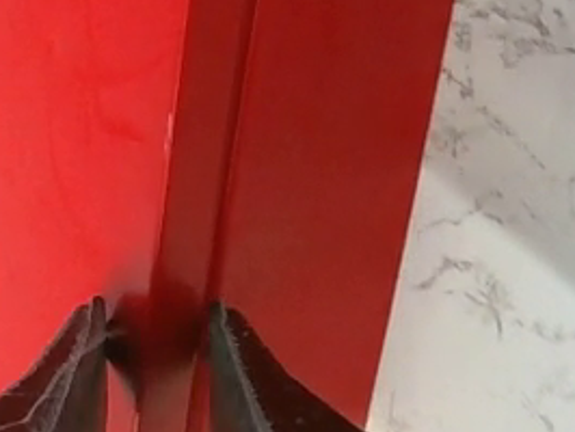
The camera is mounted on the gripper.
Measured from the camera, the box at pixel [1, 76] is 16.0 centimetres away.
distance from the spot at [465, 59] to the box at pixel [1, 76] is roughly 9.2 centimetres
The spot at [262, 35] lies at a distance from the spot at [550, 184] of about 6.6 centimetres.
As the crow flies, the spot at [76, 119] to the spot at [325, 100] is 4.3 centimetres.
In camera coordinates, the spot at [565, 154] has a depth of 16.2 centimetres.
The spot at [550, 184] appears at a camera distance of 16.5 centimetres.
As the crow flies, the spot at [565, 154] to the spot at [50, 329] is 10.1 centimetres.
